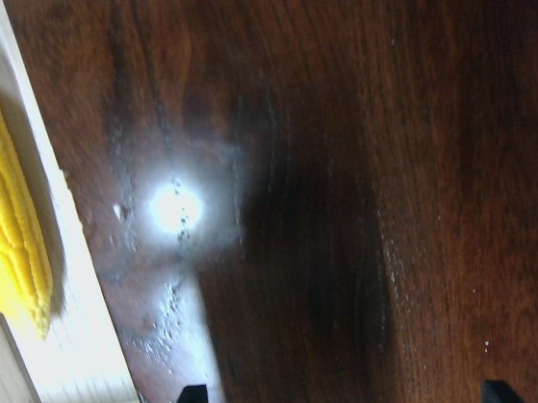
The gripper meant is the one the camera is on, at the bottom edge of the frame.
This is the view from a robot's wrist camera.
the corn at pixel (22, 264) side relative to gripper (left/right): Left
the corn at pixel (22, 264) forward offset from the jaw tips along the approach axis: 0.120 meters
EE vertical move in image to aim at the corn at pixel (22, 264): Up
